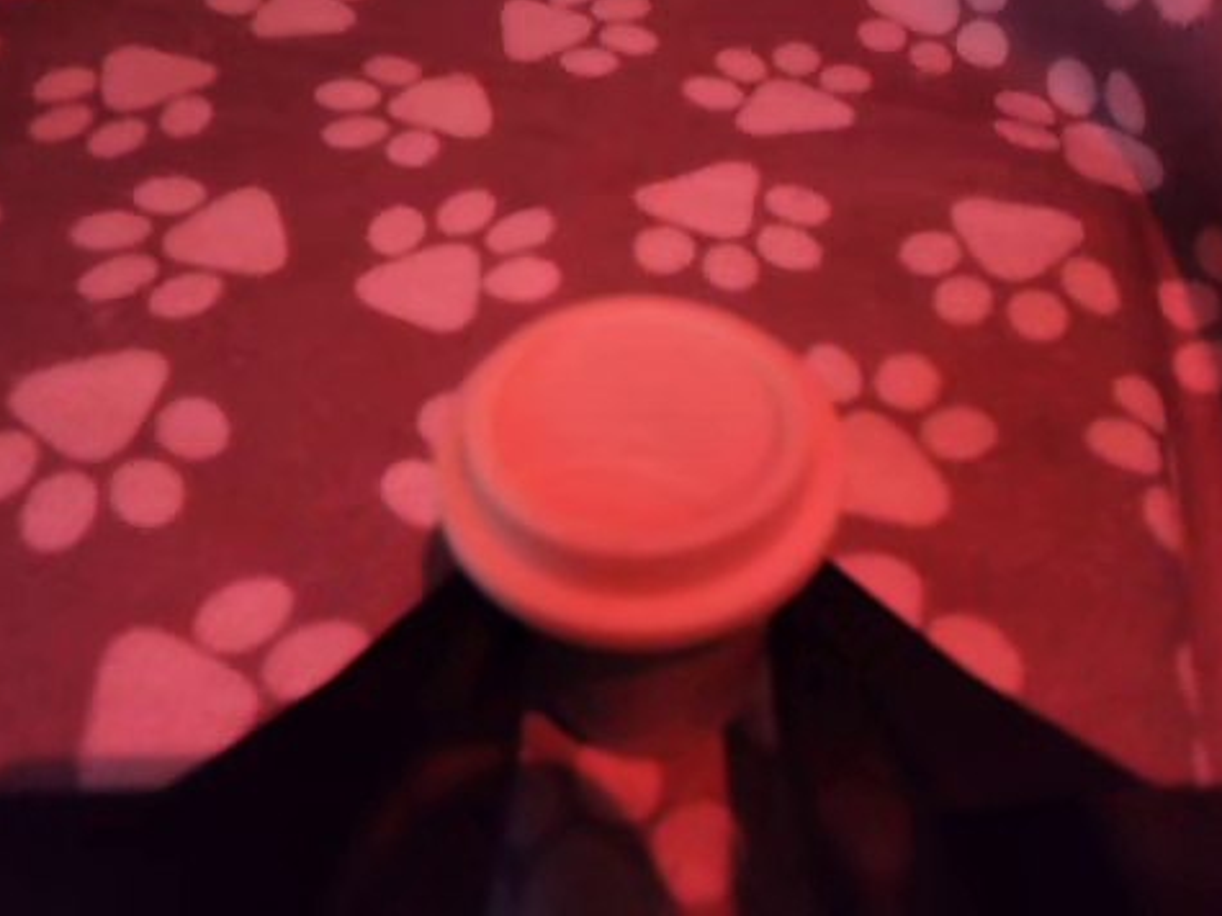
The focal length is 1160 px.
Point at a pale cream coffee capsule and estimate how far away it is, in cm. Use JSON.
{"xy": [644, 446], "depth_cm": 9.9}
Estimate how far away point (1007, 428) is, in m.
0.162
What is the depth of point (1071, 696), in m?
0.134
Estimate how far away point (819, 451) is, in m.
0.101
